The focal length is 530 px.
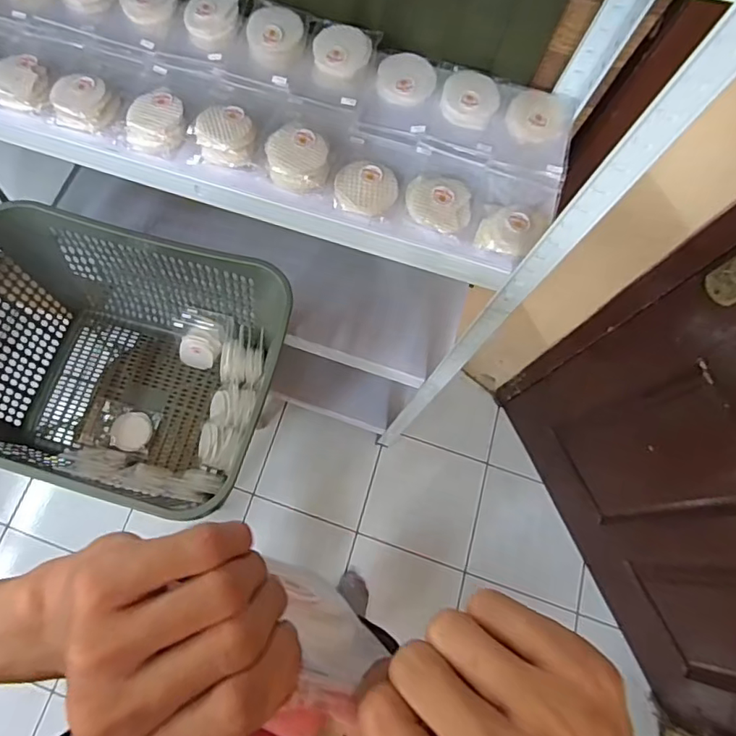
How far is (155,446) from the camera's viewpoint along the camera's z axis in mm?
1067

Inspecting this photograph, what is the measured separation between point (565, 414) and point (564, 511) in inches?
11.60

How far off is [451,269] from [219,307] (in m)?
0.524

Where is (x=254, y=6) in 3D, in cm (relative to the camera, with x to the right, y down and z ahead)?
(-16.5, -51.9, 72.0)

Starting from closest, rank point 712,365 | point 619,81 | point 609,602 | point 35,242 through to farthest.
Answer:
point 619,81, point 35,242, point 712,365, point 609,602

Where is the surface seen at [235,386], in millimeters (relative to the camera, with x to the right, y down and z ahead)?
(-267, 33, 1032)

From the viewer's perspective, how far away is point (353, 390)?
159.0 centimetres

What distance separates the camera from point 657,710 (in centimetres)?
152.4

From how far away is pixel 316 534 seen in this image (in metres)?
1.514

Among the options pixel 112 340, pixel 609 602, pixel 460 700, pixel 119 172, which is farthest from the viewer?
pixel 609 602

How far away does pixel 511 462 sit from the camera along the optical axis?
64.60 inches

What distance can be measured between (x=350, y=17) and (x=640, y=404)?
0.965 metres

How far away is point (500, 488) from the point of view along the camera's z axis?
162.5 cm

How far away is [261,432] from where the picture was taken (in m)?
1.540

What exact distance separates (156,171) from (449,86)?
1.384 feet

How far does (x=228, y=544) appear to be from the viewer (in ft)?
0.666

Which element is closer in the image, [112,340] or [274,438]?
[112,340]

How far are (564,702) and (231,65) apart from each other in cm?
77.9

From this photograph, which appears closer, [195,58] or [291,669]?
[291,669]

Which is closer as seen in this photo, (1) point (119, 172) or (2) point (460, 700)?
(2) point (460, 700)

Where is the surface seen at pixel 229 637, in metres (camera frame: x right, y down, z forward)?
(-0.051, 0.095, 0.190)

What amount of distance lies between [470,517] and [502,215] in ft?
3.626

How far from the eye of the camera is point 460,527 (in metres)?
1.585
